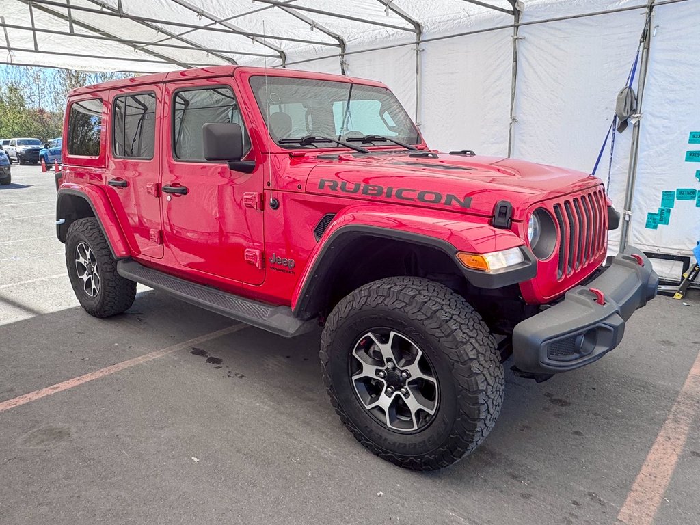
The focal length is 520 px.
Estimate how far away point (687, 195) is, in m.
5.535
